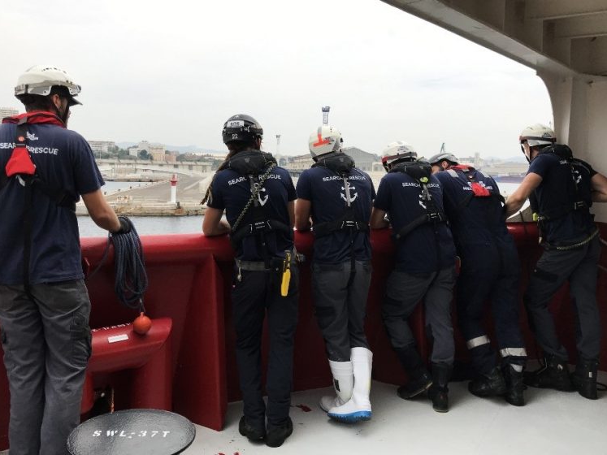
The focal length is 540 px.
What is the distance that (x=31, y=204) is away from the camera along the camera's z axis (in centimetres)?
216

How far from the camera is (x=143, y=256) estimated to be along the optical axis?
2.75 metres

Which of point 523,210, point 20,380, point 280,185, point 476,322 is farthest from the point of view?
point 523,210

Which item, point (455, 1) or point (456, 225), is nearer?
point (455, 1)

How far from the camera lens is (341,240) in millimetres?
3041

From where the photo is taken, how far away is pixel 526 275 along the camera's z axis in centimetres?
408

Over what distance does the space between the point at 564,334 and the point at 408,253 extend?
1749 millimetres

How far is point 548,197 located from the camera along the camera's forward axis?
3573 mm

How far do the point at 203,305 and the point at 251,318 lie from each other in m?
0.31

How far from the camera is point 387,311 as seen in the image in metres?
3.40

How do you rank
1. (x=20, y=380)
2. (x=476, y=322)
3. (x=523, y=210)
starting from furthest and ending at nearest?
(x=523, y=210) → (x=476, y=322) → (x=20, y=380)

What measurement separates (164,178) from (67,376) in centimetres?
335

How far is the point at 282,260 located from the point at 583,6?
8.39 ft

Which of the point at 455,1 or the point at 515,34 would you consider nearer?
the point at 455,1

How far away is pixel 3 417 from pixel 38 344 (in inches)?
26.9

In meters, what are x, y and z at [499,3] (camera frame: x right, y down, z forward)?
(1.21, -1.38, 3.32)

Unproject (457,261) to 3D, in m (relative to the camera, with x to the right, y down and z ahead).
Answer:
(1.00, 0.22, 3.48)

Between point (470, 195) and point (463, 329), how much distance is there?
878 mm

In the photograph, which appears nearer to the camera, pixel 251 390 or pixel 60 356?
pixel 60 356

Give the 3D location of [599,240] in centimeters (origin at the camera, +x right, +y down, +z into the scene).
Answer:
(201, 9, 366)

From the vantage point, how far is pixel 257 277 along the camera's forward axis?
2791mm

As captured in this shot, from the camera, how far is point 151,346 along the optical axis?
266 cm

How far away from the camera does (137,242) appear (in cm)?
268
